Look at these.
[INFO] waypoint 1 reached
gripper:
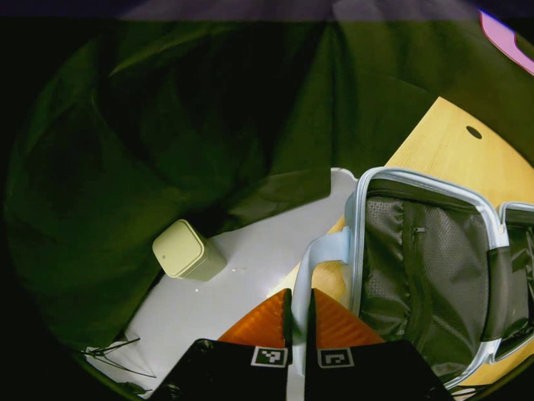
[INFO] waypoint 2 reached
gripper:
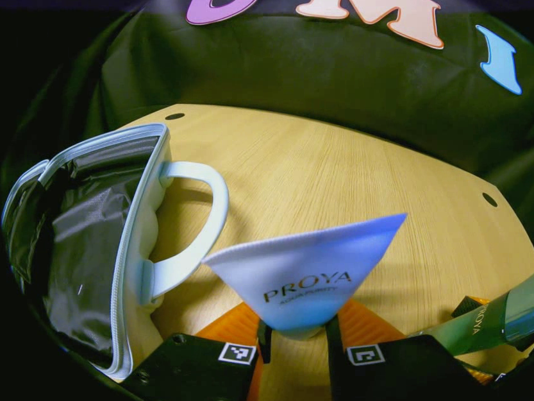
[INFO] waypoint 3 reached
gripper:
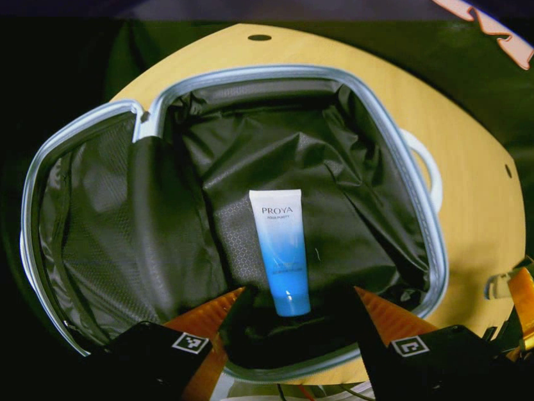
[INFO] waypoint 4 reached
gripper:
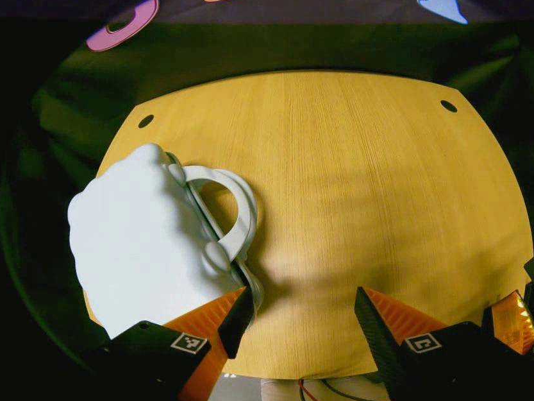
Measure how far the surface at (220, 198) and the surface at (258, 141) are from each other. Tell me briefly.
Close to 0.135 metres.
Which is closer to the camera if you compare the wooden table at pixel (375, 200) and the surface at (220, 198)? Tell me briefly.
Going with the wooden table at pixel (375, 200).
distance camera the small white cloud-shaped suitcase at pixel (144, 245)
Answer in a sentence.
Its depth is about 0.201 metres.
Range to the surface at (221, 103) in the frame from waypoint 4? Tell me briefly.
0.431 metres or so.
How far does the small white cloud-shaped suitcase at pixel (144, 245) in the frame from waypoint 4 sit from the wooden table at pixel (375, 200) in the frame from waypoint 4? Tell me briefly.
Approximately 0.317 metres.
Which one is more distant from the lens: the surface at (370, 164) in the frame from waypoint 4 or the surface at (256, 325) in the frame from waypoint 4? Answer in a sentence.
The surface at (370, 164) in the frame from waypoint 4 lies farther out.
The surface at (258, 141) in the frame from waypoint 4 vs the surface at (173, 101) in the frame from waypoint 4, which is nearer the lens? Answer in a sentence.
The surface at (258, 141) in the frame from waypoint 4 is nearer.
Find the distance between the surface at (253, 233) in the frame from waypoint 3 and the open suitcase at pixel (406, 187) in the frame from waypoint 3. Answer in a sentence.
I get 0.154 metres.
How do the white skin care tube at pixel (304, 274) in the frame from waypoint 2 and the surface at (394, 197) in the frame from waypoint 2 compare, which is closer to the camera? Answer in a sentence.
That's the white skin care tube at pixel (304, 274) in the frame from waypoint 2.
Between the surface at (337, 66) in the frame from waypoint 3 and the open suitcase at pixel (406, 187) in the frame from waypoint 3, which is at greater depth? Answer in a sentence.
That's the surface at (337, 66) in the frame from waypoint 3.
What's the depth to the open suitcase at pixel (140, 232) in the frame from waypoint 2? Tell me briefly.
0.127 metres from the camera.
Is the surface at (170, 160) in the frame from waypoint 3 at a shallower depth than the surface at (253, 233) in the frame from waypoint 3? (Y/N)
Y
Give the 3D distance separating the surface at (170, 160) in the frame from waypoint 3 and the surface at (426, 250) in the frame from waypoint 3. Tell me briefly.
About 0.247 metres, straight-line.
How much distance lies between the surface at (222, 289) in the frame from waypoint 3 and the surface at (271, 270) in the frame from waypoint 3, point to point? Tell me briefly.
Close to 0.047 metres.
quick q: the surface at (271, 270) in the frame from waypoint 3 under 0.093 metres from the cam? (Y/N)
N
